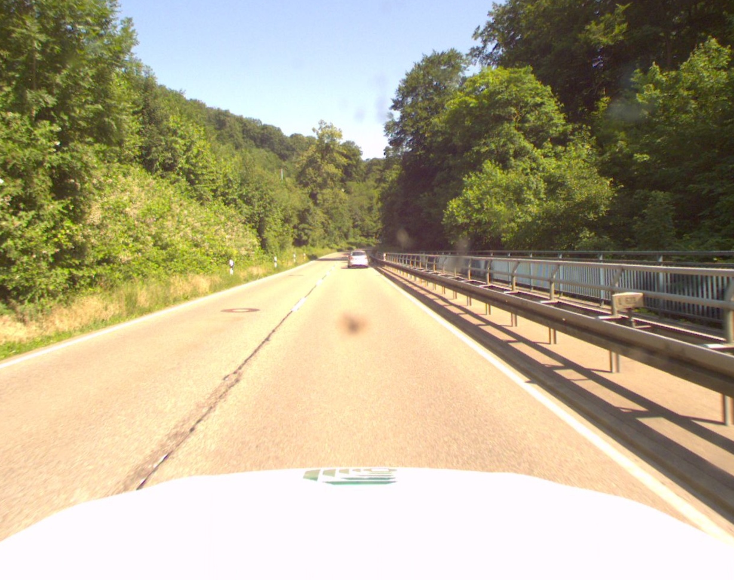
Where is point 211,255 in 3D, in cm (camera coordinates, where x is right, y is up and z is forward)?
(-786, 169, 2843)

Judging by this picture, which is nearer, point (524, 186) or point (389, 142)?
point (524, 186)

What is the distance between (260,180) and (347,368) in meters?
38.9

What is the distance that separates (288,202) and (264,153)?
11.1 meters

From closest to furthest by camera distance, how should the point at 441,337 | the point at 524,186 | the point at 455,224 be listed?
the point at 441,337, the point at 524,186, the point at 455,224

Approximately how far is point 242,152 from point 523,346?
42.9m

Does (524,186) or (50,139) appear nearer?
(50,139)

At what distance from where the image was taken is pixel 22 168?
1060 cm

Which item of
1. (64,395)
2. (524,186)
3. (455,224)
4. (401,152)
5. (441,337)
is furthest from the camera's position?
(401,152)

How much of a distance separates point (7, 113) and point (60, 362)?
556 cm

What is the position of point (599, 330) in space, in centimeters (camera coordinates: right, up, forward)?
(247, -42, 639)

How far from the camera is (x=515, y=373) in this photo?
24.1ft

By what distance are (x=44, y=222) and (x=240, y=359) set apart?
20.8 feet

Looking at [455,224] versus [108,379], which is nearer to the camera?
[108,379]

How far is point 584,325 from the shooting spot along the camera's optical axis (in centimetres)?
678

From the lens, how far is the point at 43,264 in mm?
11646

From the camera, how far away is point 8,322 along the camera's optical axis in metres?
9.87

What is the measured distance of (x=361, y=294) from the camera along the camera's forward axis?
20.5m

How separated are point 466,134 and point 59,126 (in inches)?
1733

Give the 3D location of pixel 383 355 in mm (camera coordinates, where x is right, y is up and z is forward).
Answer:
(207, -937, 8655)

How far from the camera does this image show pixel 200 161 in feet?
125

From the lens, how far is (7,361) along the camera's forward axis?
854 cm

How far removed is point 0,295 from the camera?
11065mm
